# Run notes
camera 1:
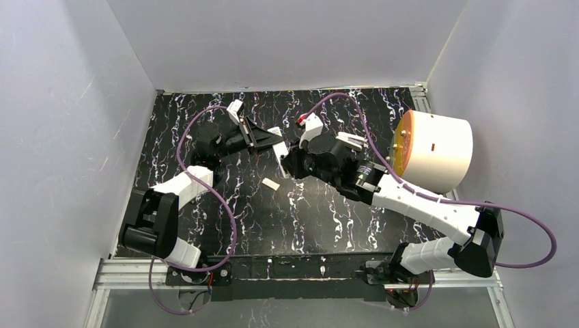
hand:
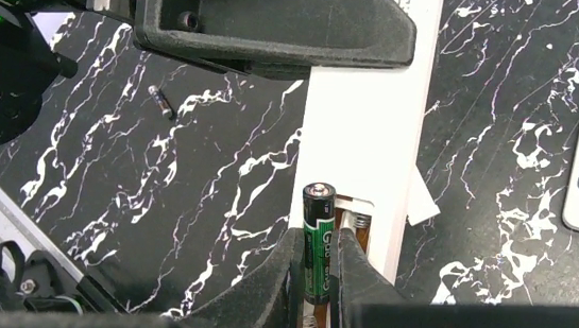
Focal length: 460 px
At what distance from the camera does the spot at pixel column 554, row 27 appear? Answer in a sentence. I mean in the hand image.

Looking through the camera, the spot at pixel column 554, row 27 is about 37.4 cm away.

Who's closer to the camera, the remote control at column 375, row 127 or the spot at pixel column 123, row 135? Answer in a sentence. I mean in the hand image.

Comparing the remote control at column 375, row 127 and the spot at pixel column 123, row 135, the smaller distance from the camera belongs to the remote control at column 375, row 127.

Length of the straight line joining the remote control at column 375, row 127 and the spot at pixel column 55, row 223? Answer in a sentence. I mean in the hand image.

The real-world distance between the remote control at column 375, row 127 and the spot at pixel column 55, row 223 is approximately 49.6 cm.

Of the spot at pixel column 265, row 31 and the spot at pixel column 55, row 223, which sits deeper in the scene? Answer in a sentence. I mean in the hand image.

Of the spot at pixel column 265, row 31 and the spot at pixel column 55, row 223, the more distant from the viewpoint is the spot at pixel column 55, row 223.

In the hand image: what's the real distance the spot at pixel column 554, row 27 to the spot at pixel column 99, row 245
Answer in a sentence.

A string stretched from the spot at pixel column 554, row 27 to the spot at pixel column 99, row 245 would measure 48.9 cm.

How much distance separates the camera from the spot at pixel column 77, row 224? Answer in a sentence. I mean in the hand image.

The photo places the spot at pixel column 77, row 224 at a depth of 52.5 cm.

